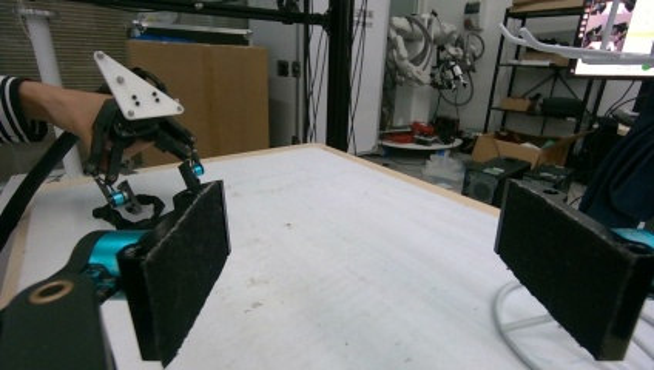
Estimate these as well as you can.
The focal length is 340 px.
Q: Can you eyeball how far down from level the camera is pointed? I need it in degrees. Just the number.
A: 21
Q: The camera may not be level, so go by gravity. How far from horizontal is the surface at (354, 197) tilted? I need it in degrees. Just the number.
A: 0
